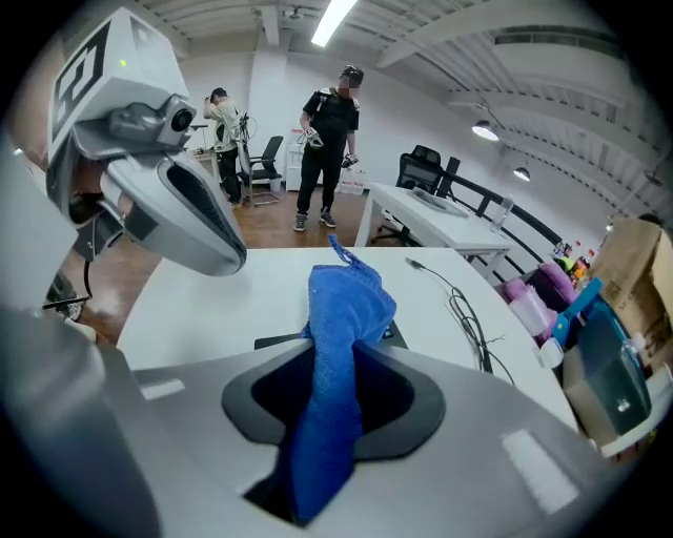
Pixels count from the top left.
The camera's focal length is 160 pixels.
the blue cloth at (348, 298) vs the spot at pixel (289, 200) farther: The spot at pixel (289, 200)
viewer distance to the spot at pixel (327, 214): 1.884 meters
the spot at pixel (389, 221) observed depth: 2.038 meters
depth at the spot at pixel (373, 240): 1.746 meters
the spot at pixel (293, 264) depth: 0.216 meters
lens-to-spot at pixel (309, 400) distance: 0.075 meters
